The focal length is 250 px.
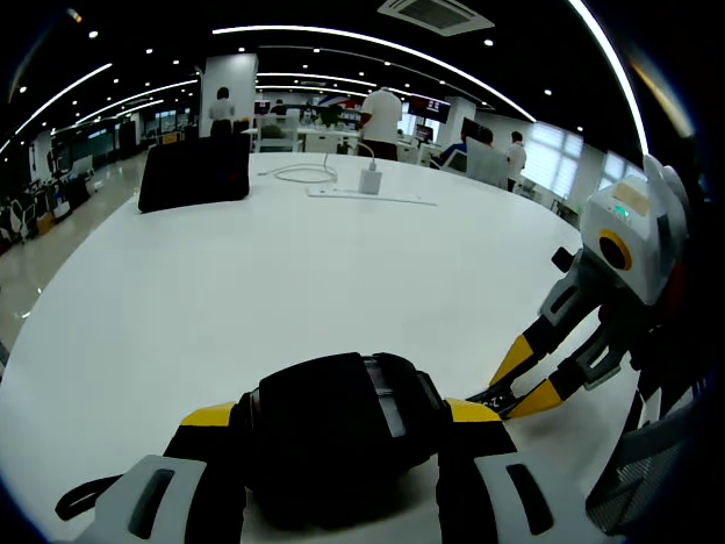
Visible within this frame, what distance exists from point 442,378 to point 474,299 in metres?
0.126

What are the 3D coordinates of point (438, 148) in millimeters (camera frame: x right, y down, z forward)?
(1094, -1776, 3111)

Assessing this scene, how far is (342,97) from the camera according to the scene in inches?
200.03

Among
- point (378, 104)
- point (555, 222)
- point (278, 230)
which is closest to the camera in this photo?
point (278, 230)

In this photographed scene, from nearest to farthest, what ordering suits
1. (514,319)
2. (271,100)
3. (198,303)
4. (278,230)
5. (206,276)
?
(198,303), (206,276), (514,319), (278,230), (271,100)

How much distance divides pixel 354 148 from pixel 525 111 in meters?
4.279

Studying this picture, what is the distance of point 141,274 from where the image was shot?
193 mm

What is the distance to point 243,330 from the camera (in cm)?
17.4

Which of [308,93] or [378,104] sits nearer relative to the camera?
[378,104]

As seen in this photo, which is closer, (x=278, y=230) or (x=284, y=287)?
(x=284, y=287)

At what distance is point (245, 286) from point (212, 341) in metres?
0.069

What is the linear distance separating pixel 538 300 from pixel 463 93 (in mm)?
6488

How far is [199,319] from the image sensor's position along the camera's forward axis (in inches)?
6.75

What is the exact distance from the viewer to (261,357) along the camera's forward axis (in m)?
0.158

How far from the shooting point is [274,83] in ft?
14.620

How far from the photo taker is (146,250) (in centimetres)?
22.8

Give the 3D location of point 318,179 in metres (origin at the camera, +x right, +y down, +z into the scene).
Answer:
(-0.101, -0.218, 0.548)

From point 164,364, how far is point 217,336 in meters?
0.051

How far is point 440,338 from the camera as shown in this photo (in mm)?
204

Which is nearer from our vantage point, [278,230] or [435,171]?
[278,230]

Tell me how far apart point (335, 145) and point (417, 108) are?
130.9cm

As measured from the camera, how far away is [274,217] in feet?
1.125

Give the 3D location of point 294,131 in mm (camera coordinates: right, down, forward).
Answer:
(-785, -1675, 2527)
